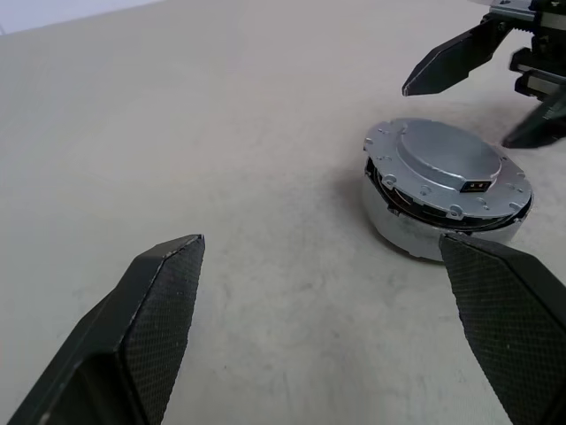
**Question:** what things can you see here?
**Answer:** there's a round metal device on a pale surface, black gripper fingers at the bottom, and another black gripper at the top right.

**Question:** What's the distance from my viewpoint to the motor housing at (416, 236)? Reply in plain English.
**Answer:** I'd estimate 0.178 meters.

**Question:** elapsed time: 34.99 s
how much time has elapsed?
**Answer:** 34.99 seconds have elapsed.

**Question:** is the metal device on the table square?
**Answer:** no, it's round

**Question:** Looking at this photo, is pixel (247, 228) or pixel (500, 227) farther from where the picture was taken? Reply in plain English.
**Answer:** That would be pixel (247, 228).

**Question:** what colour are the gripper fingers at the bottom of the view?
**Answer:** they're black

